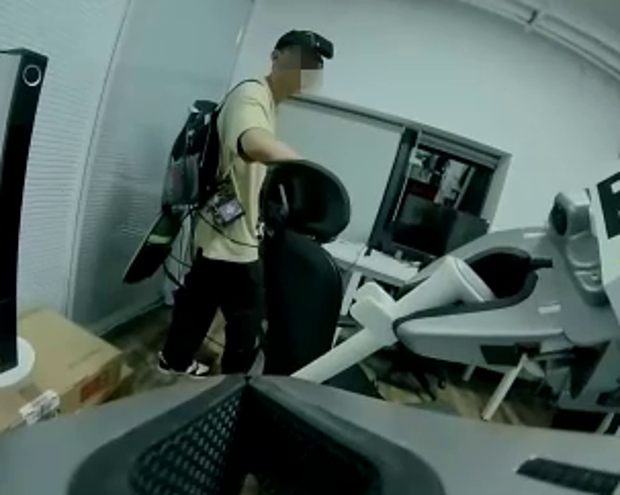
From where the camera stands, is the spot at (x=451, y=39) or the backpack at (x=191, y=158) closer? the backpack at (x=191, y=158)
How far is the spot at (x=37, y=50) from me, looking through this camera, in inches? 24.5 in
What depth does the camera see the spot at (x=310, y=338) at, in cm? 65.3 cm
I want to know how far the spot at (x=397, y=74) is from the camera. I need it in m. 2.240 m
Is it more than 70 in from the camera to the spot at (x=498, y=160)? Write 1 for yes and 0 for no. 1
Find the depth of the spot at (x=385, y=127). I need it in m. 2.457 m
